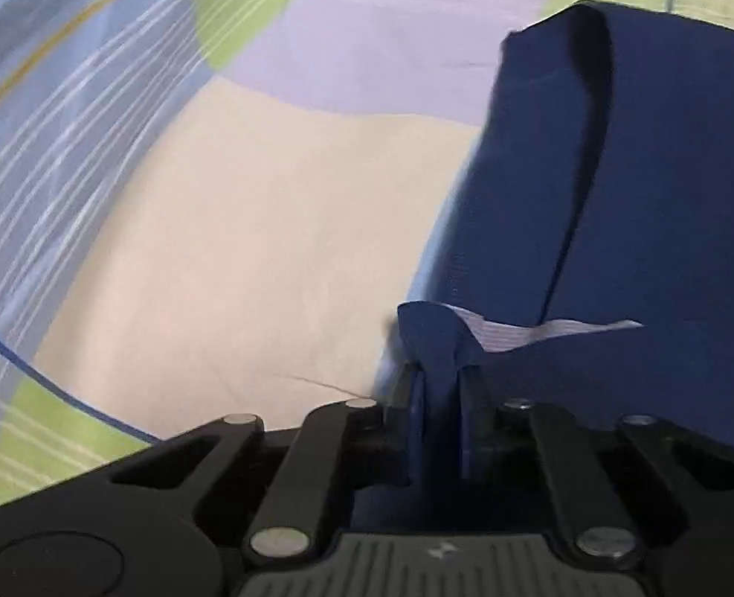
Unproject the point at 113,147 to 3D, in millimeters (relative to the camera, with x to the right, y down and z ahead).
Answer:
(-104, -57, 201)

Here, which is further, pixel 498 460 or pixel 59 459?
pixel 59 459

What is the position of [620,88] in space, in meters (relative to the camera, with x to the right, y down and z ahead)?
(0.102, -0.085, 0.197)

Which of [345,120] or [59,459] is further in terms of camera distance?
[345,120]

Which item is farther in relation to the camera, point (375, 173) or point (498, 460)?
point (375, 173)

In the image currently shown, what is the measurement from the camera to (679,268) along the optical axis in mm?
159

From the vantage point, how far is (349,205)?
225 millimetres

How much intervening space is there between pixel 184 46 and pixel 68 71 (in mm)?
73

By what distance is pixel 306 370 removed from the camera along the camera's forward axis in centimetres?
19.3

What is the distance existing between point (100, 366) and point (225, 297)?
0.193 feet

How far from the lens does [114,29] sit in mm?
185

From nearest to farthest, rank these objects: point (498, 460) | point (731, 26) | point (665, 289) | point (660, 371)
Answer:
point (498, 460) < point (660, 371) < point (665, 289) < point (731, 26)

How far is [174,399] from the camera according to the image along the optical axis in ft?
0.65

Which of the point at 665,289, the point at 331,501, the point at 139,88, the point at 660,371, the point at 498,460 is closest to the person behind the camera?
the point at 331,501

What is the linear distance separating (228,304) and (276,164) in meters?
0.07

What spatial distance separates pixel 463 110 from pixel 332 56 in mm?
82

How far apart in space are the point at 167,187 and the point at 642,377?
200 millimetres

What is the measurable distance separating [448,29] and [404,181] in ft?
0.37

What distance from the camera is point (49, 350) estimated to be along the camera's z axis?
18.2 cm

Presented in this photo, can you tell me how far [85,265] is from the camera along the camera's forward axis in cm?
19.6

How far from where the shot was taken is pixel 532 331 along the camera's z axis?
0.16 m

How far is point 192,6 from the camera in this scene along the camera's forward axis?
0.738 ft

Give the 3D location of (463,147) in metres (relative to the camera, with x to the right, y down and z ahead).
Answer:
(0.041, -0.065, 0.229)
